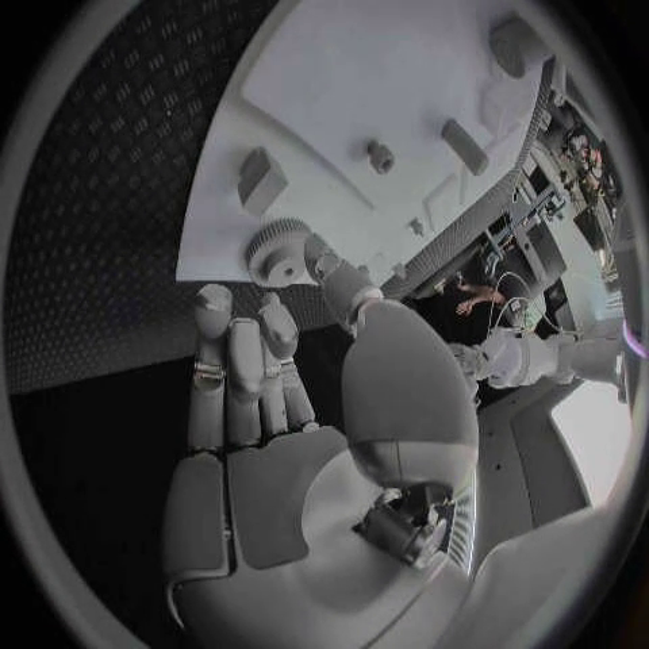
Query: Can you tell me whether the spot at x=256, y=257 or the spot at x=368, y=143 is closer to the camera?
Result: spot at x=368, y=143
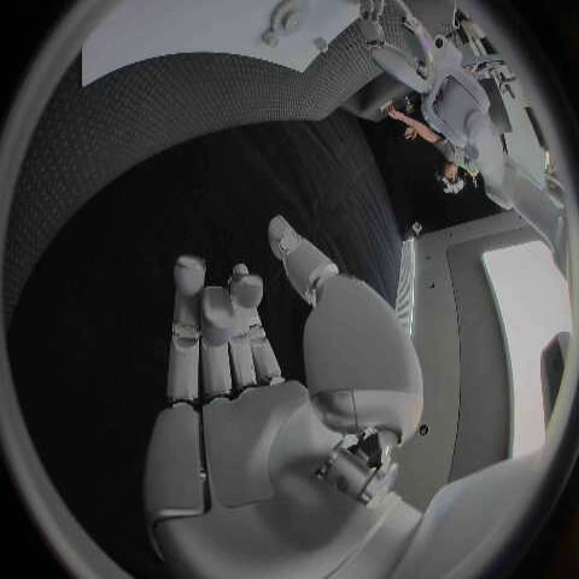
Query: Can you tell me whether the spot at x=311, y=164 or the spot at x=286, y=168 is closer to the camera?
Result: spot at x=286, y=168
